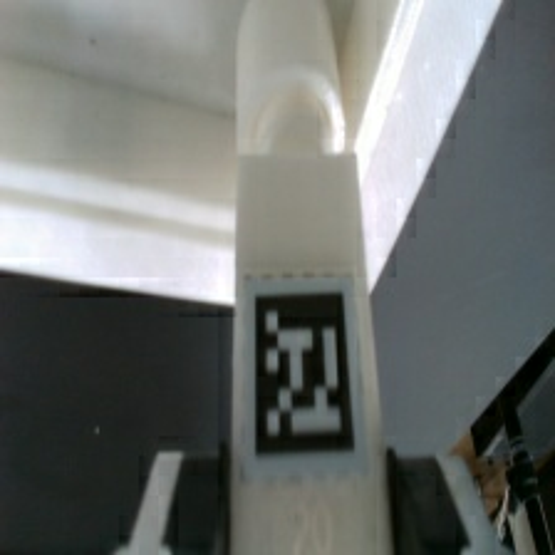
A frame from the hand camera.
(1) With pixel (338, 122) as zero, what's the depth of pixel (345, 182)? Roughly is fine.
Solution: approximately -0.03 m
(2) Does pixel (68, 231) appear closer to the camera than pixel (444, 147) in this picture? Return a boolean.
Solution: true
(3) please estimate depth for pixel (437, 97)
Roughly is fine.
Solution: approximately 0.11 m
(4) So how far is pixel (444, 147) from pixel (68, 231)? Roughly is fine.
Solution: approximately 0.14 m
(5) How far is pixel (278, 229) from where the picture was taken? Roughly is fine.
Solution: approximately 0.08 m
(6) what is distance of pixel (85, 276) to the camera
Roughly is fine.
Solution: approximately 0.14 m
